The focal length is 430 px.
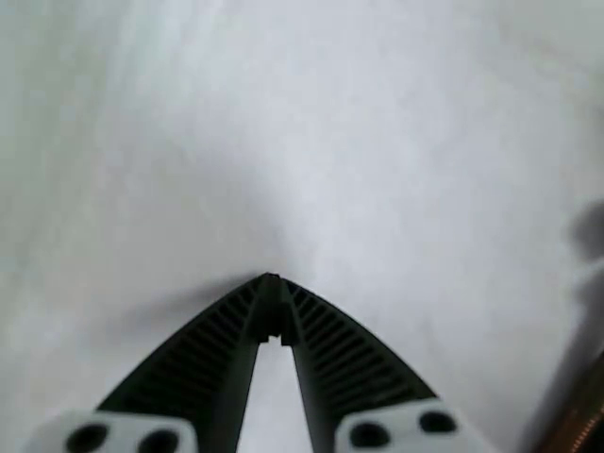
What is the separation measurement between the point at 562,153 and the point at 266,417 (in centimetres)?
11.7

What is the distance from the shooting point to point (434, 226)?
12.5 cm

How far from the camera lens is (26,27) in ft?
0.362

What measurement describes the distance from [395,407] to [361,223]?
0.180ft

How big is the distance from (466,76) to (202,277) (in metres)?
0.094

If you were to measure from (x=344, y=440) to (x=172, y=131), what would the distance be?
8.7 centimetres

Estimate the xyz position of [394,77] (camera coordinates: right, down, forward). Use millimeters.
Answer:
(26, -42, 120)

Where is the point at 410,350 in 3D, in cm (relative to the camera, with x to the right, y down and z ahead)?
(3.2, 3.7, 12.7)

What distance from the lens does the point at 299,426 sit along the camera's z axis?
127 mm

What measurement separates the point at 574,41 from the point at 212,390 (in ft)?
0.445

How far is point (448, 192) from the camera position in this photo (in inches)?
4.90

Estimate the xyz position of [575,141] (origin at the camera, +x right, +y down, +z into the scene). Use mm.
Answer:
(81, -25, 126)

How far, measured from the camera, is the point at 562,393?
133 millimetres

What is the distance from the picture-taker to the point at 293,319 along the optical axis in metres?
0.107

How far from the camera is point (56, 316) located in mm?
118

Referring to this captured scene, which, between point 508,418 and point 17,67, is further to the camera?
point 508,418

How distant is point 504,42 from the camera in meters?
0.122

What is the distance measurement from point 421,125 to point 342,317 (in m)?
0.059

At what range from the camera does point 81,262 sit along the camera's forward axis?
117mm
